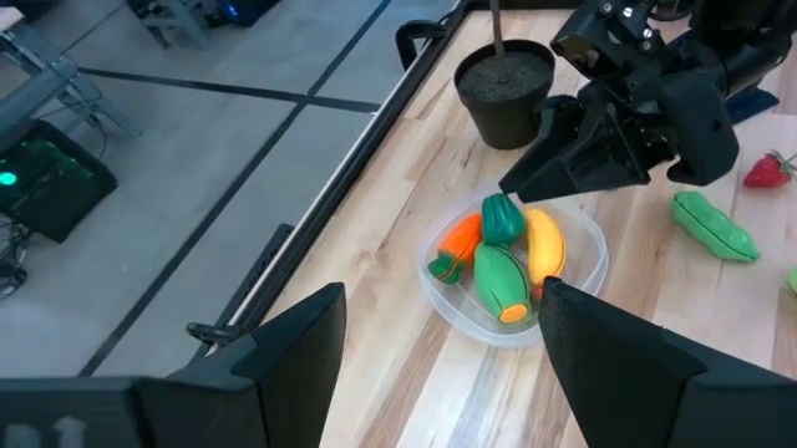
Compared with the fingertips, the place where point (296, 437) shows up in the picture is lower.
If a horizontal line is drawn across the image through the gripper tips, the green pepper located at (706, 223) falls above it.
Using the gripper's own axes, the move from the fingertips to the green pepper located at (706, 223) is 28.6 cm to the right, 7.3 cm down and 27.2 cm forward.
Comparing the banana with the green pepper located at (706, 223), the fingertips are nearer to the banana.
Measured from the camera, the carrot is 44.1 cm away.
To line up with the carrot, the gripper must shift right.
